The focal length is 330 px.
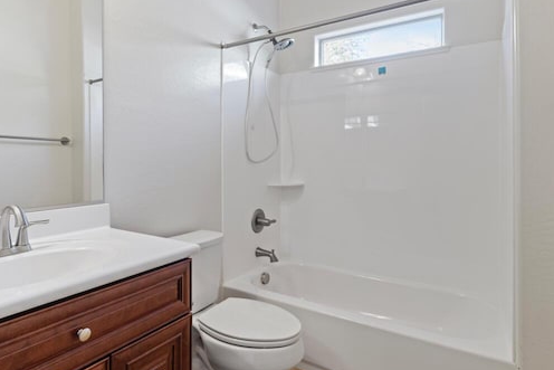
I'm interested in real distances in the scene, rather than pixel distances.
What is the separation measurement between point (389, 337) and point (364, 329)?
0.11m

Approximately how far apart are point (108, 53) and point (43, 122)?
40 centimetres

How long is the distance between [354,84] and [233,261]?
1491 millimetres

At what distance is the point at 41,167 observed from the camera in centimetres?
119

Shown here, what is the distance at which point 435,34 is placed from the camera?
218 cm

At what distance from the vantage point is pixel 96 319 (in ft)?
2.57

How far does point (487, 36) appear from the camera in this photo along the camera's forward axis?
1.96 meters

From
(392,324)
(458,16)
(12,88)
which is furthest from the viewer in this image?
(458,16)

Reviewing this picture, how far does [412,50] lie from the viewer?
2.18 m

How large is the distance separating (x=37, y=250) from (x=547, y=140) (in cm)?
174

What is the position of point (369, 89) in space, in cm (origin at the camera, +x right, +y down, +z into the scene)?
(65, -67, 232)

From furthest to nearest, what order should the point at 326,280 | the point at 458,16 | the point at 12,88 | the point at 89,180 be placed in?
1. the point at 326,280
2. the point at 458,16
3. the point at 89,180
4. the point at 12,88

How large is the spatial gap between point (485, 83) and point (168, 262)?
2.03 metres

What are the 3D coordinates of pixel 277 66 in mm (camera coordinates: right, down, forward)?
(3, -955, 2607)

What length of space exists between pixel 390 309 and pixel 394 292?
0.38 ft

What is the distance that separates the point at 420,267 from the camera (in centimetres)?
221

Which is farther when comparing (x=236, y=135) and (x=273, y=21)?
(x=273, y=21)

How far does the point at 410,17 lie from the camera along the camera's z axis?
2.21m

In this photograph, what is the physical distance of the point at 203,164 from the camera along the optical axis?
74.9 inches

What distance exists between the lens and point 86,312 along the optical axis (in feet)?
2.50

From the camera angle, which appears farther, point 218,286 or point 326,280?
point 326,280

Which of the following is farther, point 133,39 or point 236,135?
point 236,135

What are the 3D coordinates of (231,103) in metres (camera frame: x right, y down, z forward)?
(-0.30, -0.53, 2.10)
